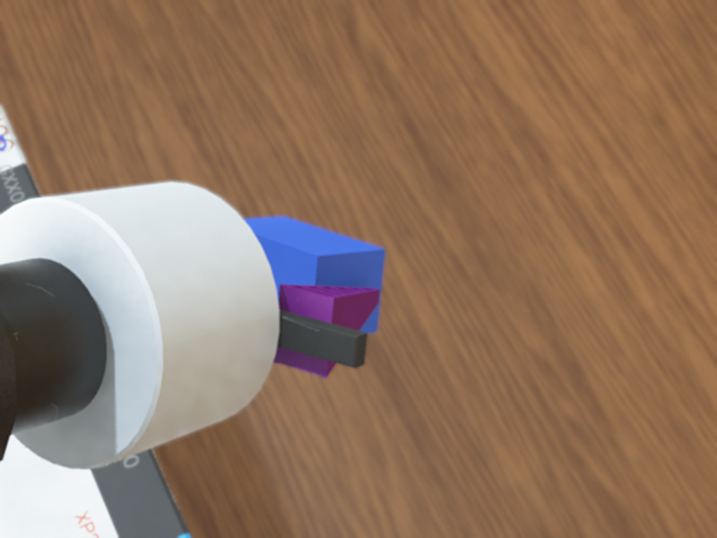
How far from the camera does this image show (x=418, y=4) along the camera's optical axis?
148.3cm

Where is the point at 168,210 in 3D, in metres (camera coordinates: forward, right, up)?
(0.346, -0.054, 0.017)

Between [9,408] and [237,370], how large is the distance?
80 mm

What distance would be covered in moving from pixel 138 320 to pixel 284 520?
92.7cm

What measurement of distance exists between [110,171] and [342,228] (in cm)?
27.3

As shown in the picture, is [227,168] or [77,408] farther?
[227,168]

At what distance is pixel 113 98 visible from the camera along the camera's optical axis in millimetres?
1420

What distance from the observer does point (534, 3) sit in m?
1.486

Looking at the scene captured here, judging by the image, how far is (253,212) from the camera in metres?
1.361

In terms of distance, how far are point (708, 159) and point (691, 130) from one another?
0.135 feet

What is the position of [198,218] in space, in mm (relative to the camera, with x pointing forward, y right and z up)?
(351, -46, 15)

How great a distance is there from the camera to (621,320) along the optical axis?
4.306 ft

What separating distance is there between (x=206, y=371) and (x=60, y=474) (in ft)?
0.847

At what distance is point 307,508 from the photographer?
1.222 m

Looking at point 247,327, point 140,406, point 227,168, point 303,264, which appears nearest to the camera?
point 140,406

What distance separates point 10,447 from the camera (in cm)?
57.2

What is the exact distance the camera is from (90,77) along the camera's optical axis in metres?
1.432

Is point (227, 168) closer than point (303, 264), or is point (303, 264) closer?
point (303, 264)

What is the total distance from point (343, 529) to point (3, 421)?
95.7cm

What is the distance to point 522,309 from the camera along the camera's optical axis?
1.316 meters

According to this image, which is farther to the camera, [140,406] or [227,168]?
[227,168]

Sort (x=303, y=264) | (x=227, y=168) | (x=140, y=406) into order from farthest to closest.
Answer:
(x=227, y=168), (x=303, y=264), (x=140, y=406)

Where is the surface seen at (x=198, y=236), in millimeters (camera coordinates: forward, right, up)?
(344, -45, 9)
